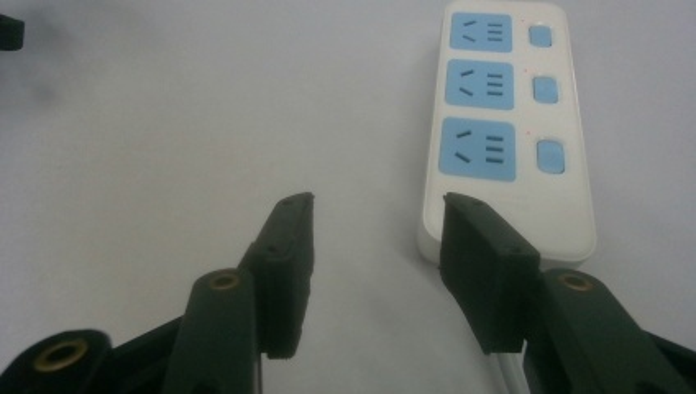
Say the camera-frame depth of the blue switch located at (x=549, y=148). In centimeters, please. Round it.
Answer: About 16 centimeters from the camera.
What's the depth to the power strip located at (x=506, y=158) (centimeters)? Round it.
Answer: Roughly 16 centimeters from the viewpoint.
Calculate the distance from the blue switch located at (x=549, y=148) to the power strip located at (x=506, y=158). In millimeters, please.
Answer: 21 millimeters
